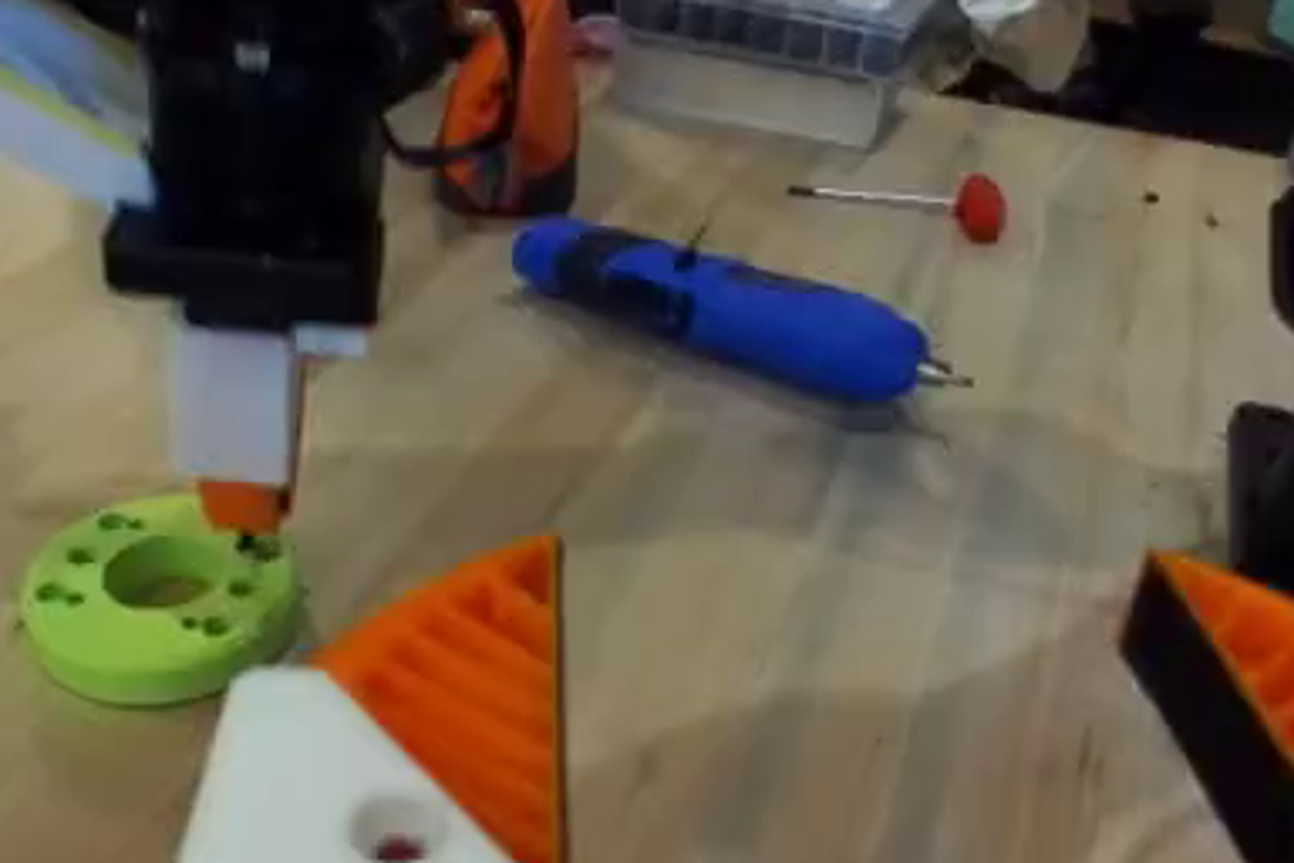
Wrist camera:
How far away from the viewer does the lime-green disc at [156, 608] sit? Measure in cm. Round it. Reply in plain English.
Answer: The depth is 42 centimeters.
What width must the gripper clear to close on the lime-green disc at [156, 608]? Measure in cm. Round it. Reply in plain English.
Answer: 8 centimeters, roughly.
